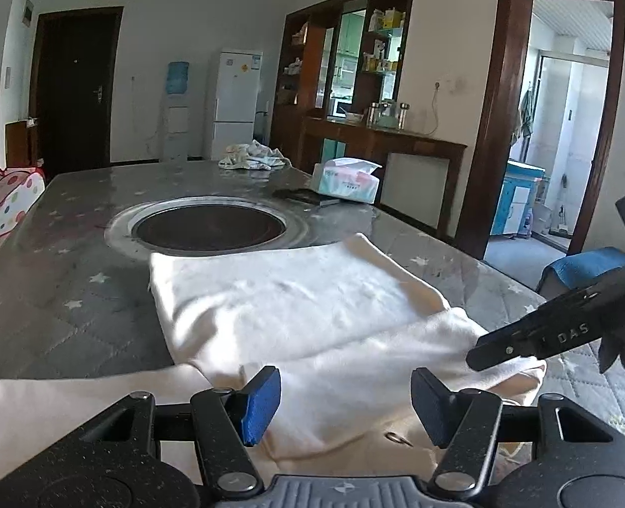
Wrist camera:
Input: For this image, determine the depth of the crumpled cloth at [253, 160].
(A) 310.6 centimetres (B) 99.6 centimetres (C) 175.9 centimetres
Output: B
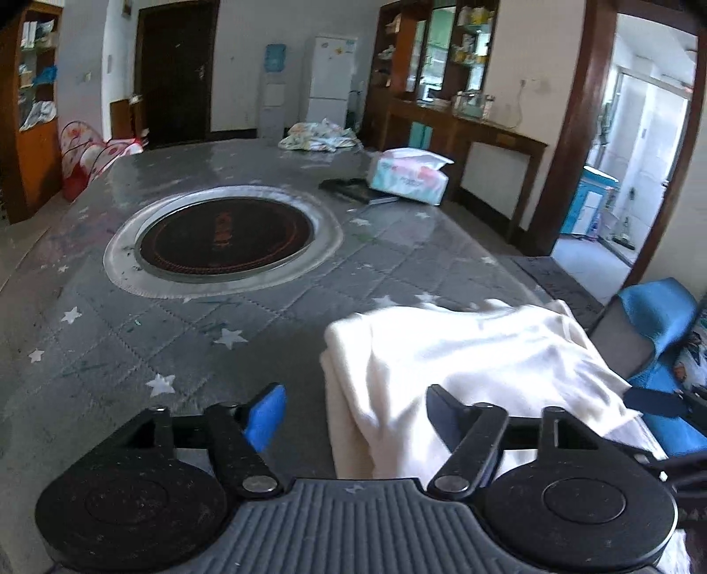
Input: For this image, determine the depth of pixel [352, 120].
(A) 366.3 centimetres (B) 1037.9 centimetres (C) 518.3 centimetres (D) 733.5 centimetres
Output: A
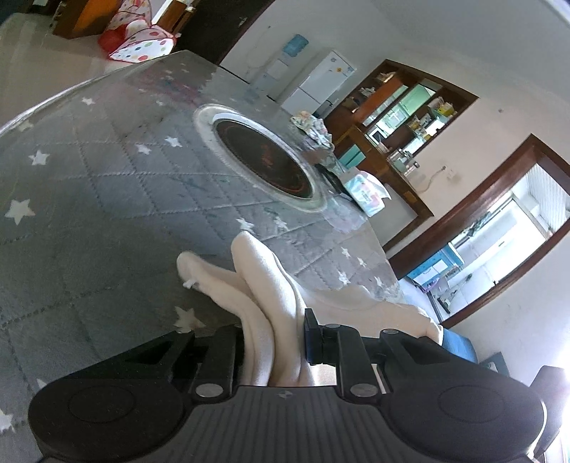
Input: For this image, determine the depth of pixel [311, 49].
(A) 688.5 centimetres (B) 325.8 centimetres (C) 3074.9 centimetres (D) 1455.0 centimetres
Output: B
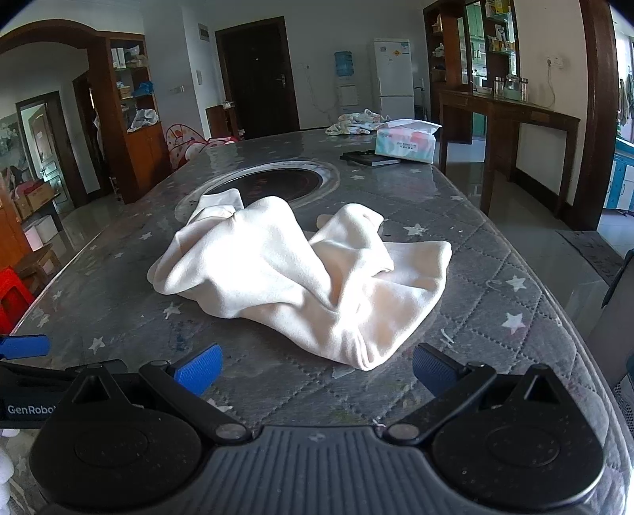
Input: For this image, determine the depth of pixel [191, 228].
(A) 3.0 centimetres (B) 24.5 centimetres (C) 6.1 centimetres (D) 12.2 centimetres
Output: B
